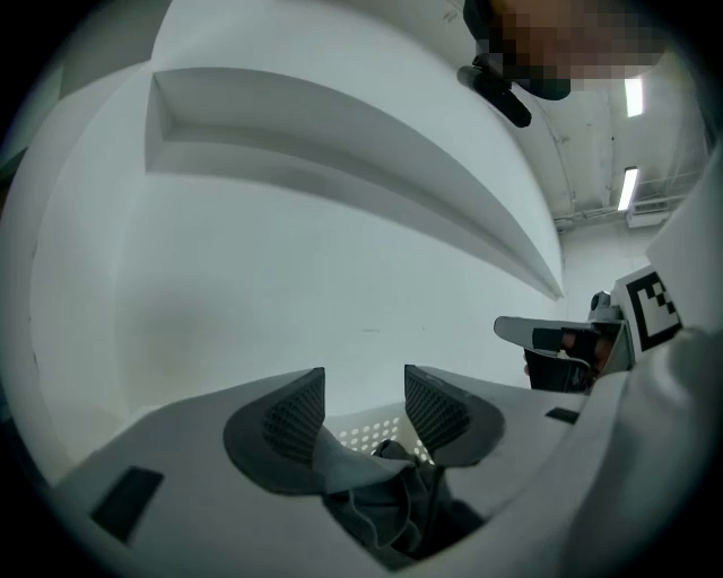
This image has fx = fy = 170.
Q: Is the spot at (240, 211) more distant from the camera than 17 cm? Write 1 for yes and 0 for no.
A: 1
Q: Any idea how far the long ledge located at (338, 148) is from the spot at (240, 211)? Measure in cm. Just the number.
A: 27.3
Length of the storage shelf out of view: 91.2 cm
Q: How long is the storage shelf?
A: 91.2 cm long
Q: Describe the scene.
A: A wide-angle view past two dark, textured gripper jaws shows a plain white wall with a long recess or ledge. Below the jaws are dark and pale fabric and a white container with holes. On the right are another gripper with a black-and-white marker, part of a person with a pixelated face, and a ceiling with bright lights.
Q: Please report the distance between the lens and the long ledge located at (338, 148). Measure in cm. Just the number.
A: 34.8
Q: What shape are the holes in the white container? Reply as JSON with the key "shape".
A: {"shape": "round"}
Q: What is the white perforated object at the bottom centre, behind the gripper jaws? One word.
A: Basket
